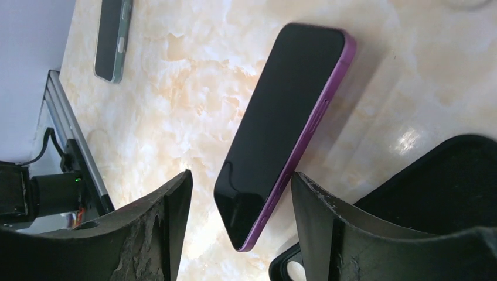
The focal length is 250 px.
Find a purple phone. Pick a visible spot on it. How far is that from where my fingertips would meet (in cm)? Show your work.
Where the fingertips would meet: pixel (241, 177), depth ≈ 14.9 cm
Purple phone: pixel (313, 52), depth ≈ 14.3 cm
Ahead = object depth − fingertip depth = 14.3 − 14.9 = -0.6 cm
Right of the fingertips ≈ 4.1 cm
Down from the fingertips ≈ -7.2 cm
Distance = √(ahead² + right² + down²) = √((-0.6)² + 4.1² + (-7.2)²) = 8.3 cm
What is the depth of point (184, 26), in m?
0.253
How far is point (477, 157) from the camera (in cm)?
11.4
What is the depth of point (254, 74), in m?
0.198
